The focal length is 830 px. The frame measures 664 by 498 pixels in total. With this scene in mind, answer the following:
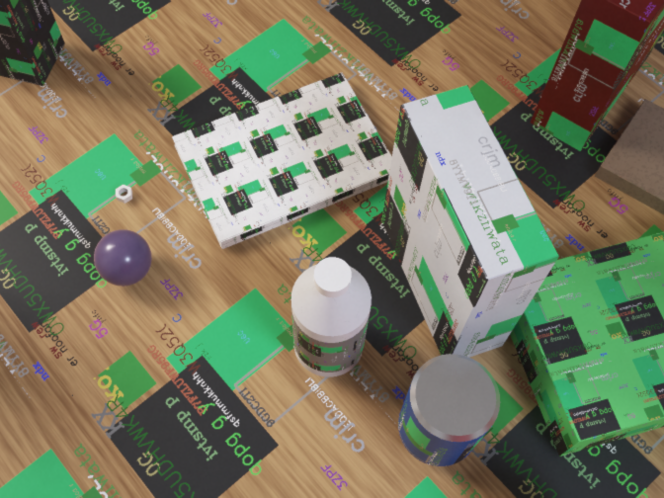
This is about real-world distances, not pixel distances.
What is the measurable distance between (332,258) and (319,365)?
14.2 centimetres

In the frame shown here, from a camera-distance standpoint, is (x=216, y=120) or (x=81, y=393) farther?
(x=216, y=120)

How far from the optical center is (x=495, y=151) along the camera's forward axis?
2.203 feet

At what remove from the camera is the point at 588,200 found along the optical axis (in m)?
0.894

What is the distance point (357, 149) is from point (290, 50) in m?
0.165

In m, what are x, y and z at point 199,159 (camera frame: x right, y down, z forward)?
(-0.143, -0.096, 0.886)

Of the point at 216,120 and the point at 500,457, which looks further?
the point at 216,120

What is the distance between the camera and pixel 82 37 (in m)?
0.976

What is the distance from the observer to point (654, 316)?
0.773m

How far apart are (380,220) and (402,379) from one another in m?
0.173

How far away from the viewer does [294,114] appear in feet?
2.997

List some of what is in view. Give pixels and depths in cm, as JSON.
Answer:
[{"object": "box", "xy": [462, 224], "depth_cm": 64.2}, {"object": "bottle", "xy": [330, 317], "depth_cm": 68.8}, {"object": "ball", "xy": [123, 258], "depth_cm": 79.4}, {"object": "can", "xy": [448, 409], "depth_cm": 68.0}]

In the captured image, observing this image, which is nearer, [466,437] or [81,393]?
[466,437]

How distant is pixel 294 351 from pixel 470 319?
0.193m

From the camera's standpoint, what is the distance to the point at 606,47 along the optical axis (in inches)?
30.89

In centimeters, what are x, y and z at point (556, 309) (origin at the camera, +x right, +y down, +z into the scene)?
(20.7, 5.6, 77.4)

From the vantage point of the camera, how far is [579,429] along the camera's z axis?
2.383ft

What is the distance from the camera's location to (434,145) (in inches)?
26.49
